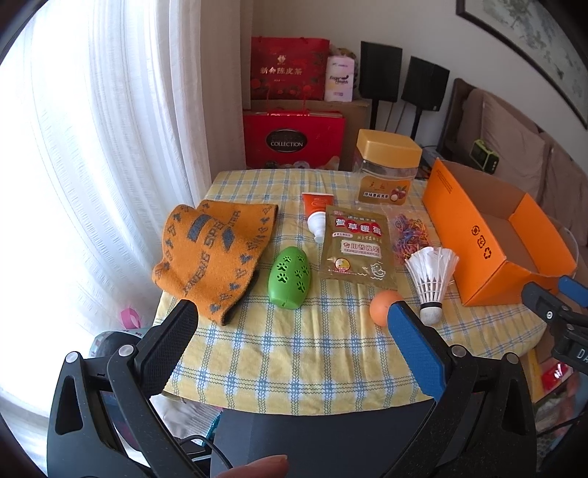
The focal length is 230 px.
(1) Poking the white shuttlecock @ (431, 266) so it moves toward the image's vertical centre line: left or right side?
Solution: right
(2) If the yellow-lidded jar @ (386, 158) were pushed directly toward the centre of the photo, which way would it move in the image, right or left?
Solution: left
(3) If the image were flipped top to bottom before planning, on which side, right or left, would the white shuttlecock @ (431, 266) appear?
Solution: right
